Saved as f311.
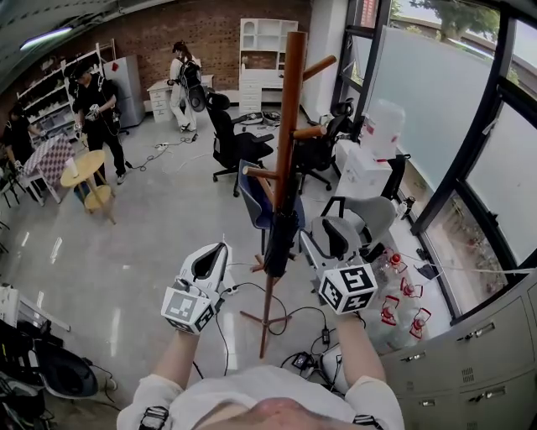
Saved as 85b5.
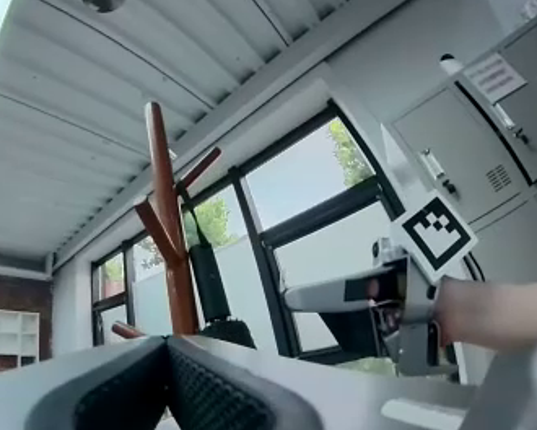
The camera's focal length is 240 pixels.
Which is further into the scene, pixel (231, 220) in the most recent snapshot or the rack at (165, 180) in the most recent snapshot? Pixel (231, 220) in the most recent snapshot.
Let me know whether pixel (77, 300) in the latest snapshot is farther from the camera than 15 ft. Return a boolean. False
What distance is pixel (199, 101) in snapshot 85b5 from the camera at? 6.0 ft.
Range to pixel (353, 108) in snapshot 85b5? 5.0 ft.
